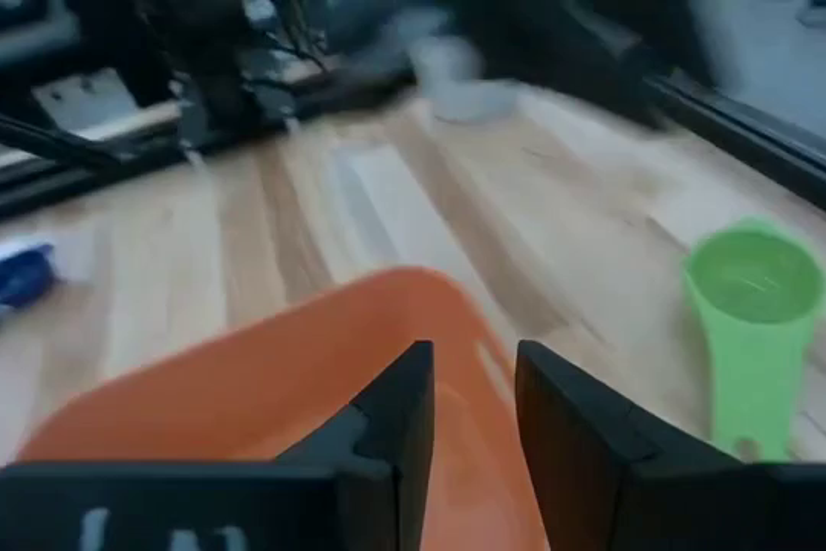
how much further does the gripper need to advance to be level with the green cup near (750, 306)
Tell me briefly. Answer: The green cup near (750, 306) is 15.5 centimeters ahead.
How far apart sideways are the gripper tips and the green cup near (750, 306), and in what direction? Tell me briefly. Answer: For the green cup near (750, 306): 16.7 centimeters to the right.
